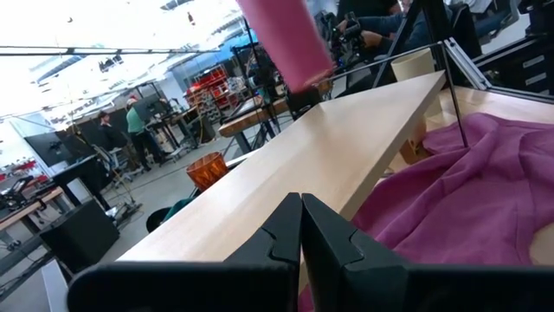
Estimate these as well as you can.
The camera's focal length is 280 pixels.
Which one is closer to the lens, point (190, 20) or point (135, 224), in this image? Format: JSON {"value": "point (135, 224)"}
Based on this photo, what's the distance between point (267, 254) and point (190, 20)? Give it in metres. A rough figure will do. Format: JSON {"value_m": 5.5}
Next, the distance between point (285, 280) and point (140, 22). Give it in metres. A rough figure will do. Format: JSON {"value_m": 5.4}
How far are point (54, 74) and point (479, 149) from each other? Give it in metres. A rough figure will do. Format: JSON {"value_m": 5.2}
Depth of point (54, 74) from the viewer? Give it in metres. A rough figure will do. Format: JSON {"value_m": 4.0}
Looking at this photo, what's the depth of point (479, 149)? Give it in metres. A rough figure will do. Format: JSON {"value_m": 0.4}
